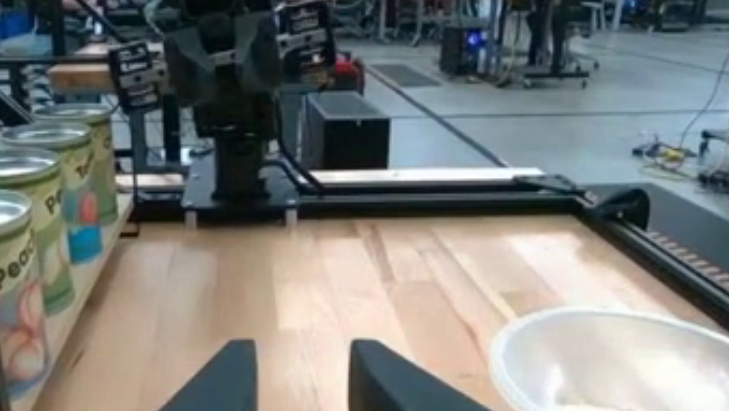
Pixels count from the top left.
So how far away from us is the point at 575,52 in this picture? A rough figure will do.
About 241 in.
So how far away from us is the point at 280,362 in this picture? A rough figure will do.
About 19 in.
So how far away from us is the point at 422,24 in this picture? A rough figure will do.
About 221 in.
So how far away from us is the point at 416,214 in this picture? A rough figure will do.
About 31 in.
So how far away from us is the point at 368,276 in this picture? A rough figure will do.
About 25 in.
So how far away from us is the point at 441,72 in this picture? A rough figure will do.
About 226 in.
